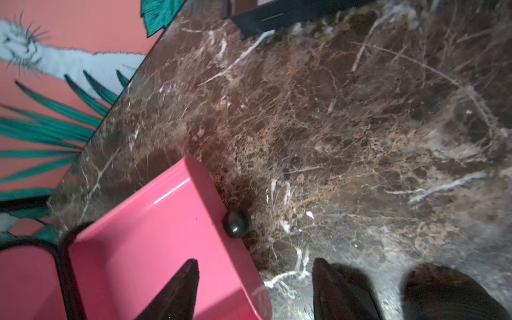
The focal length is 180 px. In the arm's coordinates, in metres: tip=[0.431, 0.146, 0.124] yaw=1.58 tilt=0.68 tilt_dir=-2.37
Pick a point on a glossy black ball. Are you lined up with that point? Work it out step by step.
Glossy black ball: pixel (237, 218)
Where the gripper would land if it went straight down: (305, 216)
Error right in the image ≈ -0.058 m
Error up in the image ≈ 0.000 m
Image right, in the arm's axes = (cos(yaw), sin(yaw)) = (cos(1.58), sin(1.58)) = (-0.009, 1.000)
Image up, in the arm's axes = (-sin(yaw), cos(yaw)) = (-1.000, -0.009)
Move = error right * image right + error up * image up = -0.058 * (-0.009, 1.000) + 0.000 * (-1.000, -0.009) = (0.001, -0.058) m
Target = tip + move = (0.431, 0.146) + (0.001, -0.058) = (0.432, 0.088) m
Distance to move = sqrt(0.001^2 + (-0.058)^2) = 0.058 m
Lined up (within 0.02 m)? 0.058 >= 0.02, so no
